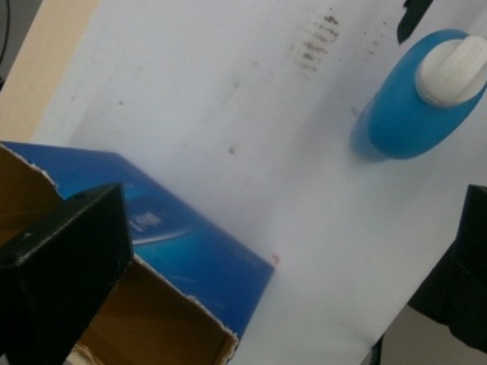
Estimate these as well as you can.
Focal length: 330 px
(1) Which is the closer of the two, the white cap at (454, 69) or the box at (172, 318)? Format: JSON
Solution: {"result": "white cap"}
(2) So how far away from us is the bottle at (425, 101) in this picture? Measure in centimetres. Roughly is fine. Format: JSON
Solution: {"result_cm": 18}
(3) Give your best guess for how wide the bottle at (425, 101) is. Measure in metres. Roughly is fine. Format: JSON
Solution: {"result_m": 0.05}
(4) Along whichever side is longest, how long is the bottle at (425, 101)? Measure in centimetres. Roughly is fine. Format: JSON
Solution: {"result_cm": 8}
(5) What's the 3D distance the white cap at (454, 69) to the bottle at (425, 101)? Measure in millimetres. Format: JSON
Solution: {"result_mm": 22}
